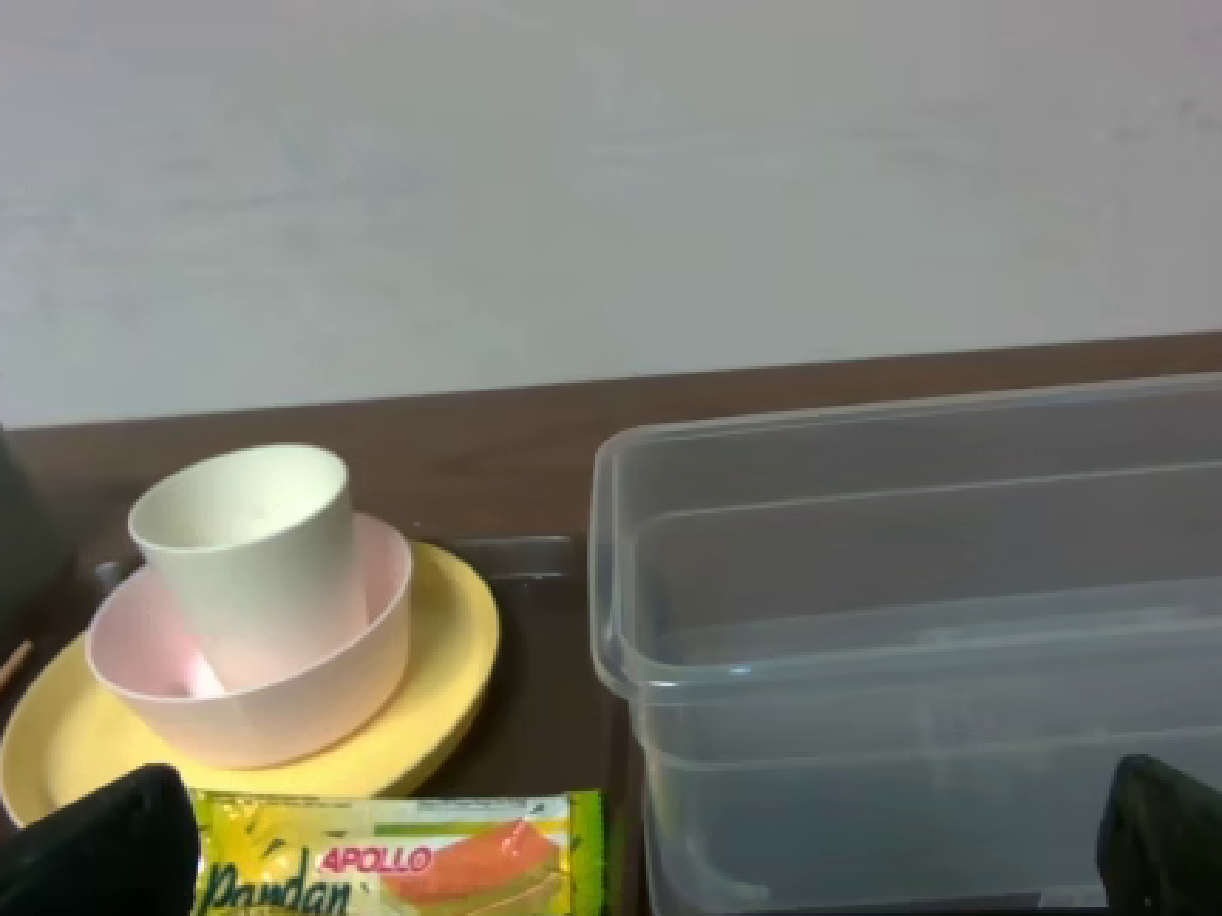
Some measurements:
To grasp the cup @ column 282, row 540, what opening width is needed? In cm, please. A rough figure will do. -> 7 centimeters
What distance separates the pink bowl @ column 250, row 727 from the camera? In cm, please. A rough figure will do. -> 31 centimeters
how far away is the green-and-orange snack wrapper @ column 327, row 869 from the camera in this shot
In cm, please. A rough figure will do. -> 27 centimeters
